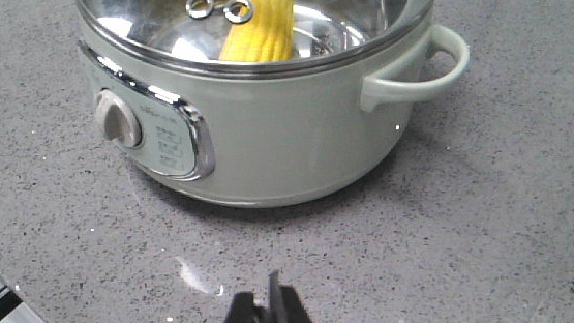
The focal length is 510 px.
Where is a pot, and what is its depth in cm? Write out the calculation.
Pixel: (283, 129)
Opposite edges: (87, 80), (456, 80)
Apparent span = 456 − 87 = 369 px
Actual span ≈ 22.6 cm
Distance = focal length × actual span ÷ apparent span = 510 × 22.6 ÷ 369 = 31.2 cm
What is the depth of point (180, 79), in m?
0.279
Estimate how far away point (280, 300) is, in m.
0.107
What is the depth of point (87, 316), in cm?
33.1
